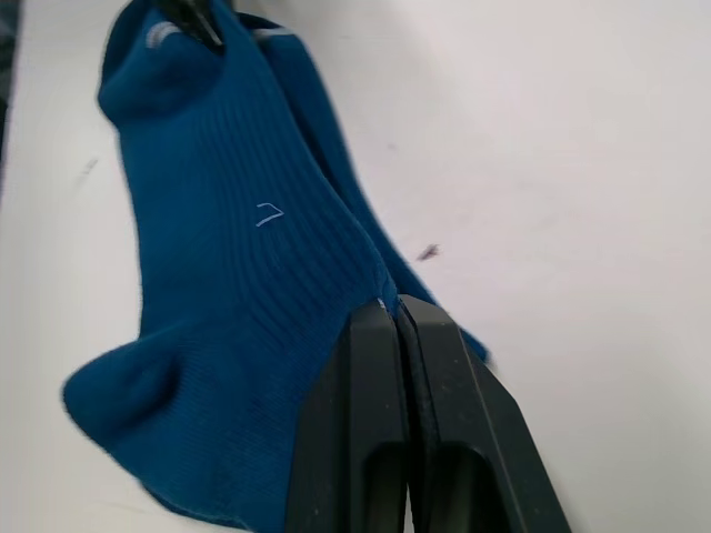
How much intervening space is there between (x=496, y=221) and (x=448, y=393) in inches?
3.43

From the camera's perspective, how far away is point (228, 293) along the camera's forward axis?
0.436ft

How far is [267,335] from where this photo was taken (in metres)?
0.122

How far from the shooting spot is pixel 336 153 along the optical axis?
5.97 inches

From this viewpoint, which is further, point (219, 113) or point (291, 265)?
point (219, 113)

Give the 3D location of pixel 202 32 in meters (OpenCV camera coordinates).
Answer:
(-0.059, -0.091, 0.168)

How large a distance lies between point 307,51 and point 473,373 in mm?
152

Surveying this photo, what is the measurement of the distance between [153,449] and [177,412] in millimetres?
11

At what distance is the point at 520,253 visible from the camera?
13.2 cm

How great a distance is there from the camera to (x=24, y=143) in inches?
8.18

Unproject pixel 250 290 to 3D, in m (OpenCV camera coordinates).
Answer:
(-0.031, 0.008, 0.129)

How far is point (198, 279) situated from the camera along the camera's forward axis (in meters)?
0.141

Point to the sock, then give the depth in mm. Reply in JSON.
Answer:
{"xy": [223, 255], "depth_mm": 139}

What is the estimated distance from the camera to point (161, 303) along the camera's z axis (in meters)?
0.144

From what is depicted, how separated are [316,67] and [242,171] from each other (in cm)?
5.8

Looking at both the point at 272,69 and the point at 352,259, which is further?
the point at 272,69

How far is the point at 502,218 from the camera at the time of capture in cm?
13.8
